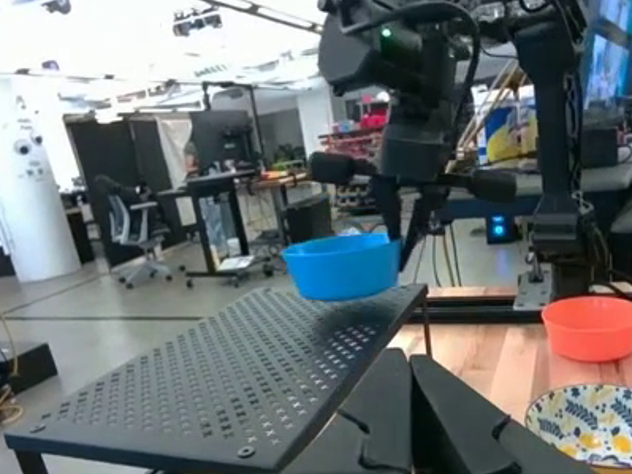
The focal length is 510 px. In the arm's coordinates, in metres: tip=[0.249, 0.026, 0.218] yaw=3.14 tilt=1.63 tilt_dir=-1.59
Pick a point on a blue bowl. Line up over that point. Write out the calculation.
Blue bowl: at (341, 267)
Spot straight below the gripper: below the picture
Offset right in the picture: about -0.046 m
Offset up in the picture: about 0.373 m
Picture right, in the arm's axes = (cos(yaw), sin(yaw)) = (cos(3.14), sin(3.14)) = (-1.000, 0.002)
Picture up, in the arm's axes = (-sin(yaw), cos(yaw)) = (-0.002, -1.000)
Move = offset right * picture right + offset up * picture up = -0.046 * (-1.000, 0.002) + 0.373 * (-0.002, -1.000) = (0.045, -0.373) m
Goal = tip + move = (0.249, 0.026) + (0.045, -0.373) = (0.294, -0.347) m
Length of the move = sqrt(0.045^2 + (-0.373)^2) = 0.376 m
Lined up before moving (within 0.02 m)? 0.376 >= 0.02, so no
